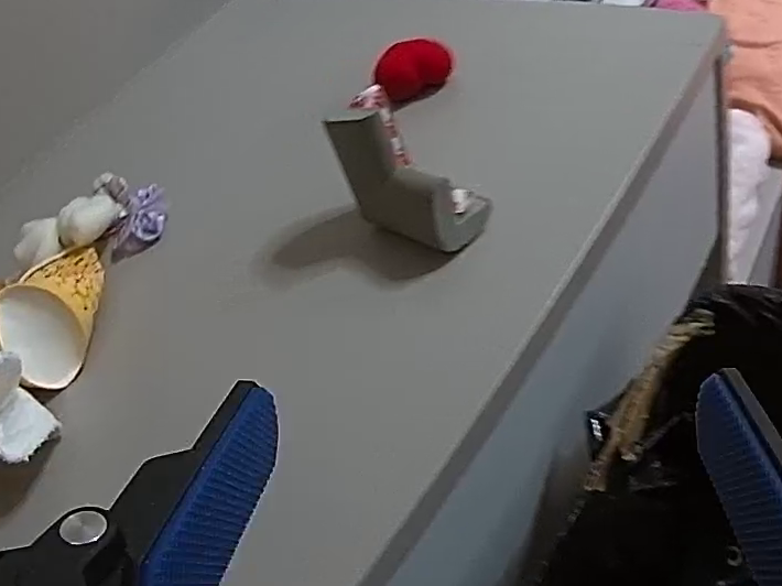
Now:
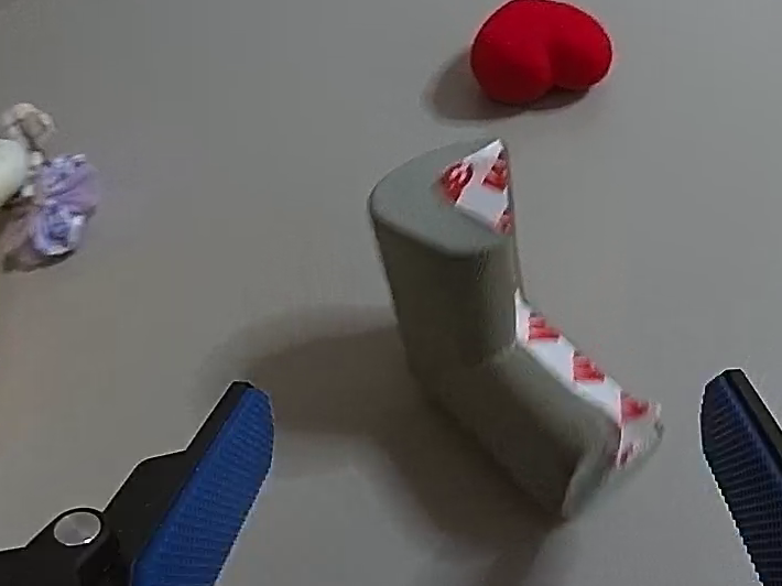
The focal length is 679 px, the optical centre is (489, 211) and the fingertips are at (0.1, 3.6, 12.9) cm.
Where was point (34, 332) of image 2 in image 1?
[138, 291]
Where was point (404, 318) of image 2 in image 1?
[358, 194]
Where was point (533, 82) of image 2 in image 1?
[410, 85]
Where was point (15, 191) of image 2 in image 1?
[112, 220]
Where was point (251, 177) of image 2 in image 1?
[260, 174]
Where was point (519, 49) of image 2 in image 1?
[398, 70]
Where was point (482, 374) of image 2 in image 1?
[388, 182]
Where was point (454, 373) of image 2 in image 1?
[380, 194]
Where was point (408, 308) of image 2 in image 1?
[357, 184]
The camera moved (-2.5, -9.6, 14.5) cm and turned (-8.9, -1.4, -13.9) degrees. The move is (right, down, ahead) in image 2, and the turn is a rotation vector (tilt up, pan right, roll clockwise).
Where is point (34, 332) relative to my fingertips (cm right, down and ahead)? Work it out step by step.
Same point in image 1: (138, 291)
Lens distortion: too large to triangulate
Depth by eye ≈ 18.1 cm
Right of the camera ≈ -14.7 cm
Down from the camera ≈ 3.9 cm
From the fingertips = (right, down, depth) − fingertips = (-14.7, 3.9, 18.1) − (0.1, 3.6, 12.9) = (-14.8, 0.3, 5.2) cm
Between the fingers? no
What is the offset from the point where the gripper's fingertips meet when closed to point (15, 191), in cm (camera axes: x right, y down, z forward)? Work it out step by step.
Same point in image 1: (112, 220)
Lens distortion: too large to triangulate
Depth by eye ≈ 19.9 cm
Right of the camera ≈ -16.9 cm
Down from the camera ≈ -0.7 cm
From the fingertips = (right, down, depth) − fingertips = (-16.9, -0.7, 19.9) − (0.1, 3.6, 12.9) = (-17.0, -4.3, 7.0) cm
Between the fingers? no
